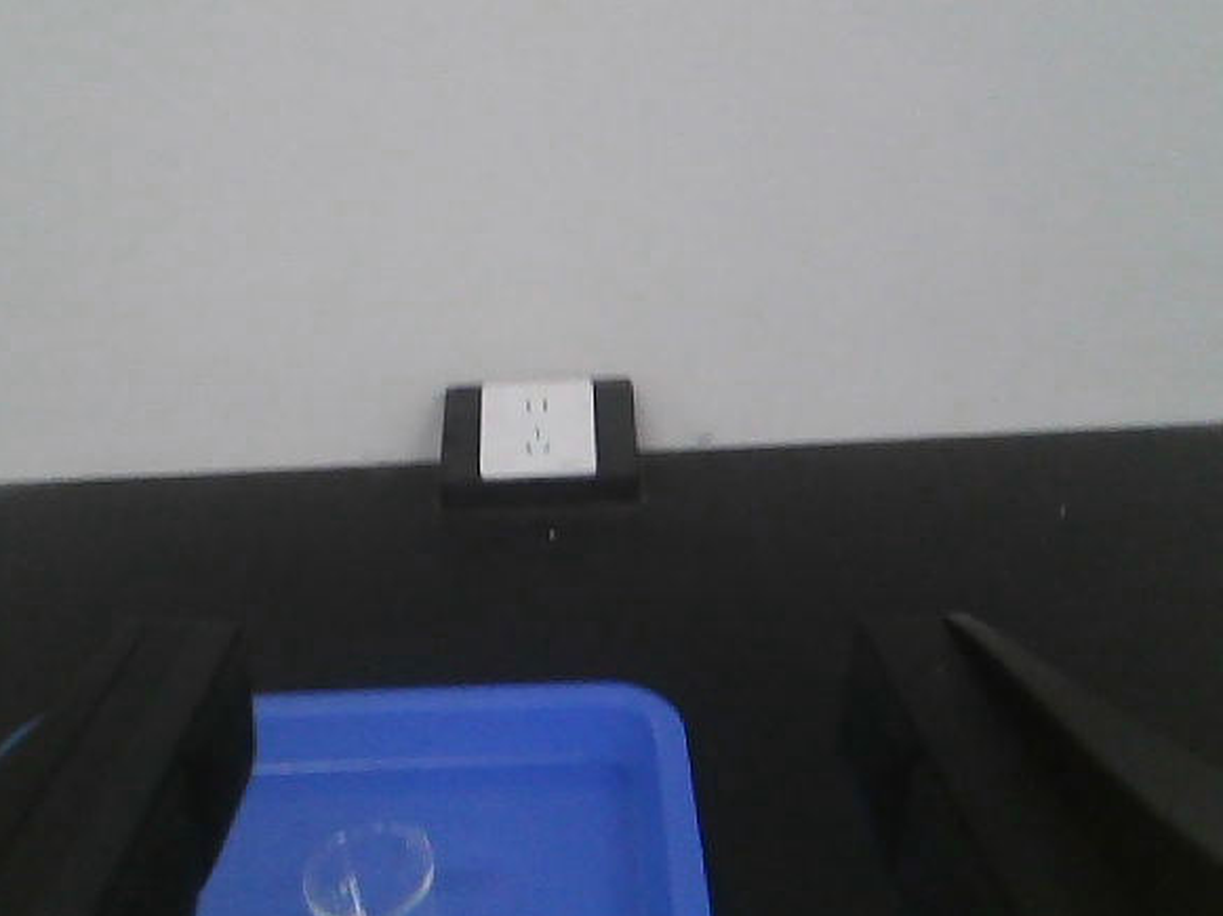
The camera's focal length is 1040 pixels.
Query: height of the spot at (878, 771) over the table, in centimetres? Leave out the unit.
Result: 30.1
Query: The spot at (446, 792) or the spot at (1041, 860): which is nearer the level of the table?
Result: spot at (446, 792)
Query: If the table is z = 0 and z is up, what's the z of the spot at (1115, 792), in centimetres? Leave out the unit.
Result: 31.7
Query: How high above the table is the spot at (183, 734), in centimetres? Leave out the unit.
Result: 31.4
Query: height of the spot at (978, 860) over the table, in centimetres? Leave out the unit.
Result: 31.0
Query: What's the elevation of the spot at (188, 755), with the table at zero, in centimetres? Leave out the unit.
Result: 31.1
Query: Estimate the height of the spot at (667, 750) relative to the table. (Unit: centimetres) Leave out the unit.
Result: 3.4
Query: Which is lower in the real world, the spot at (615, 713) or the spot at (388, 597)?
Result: spot at (388, 597)
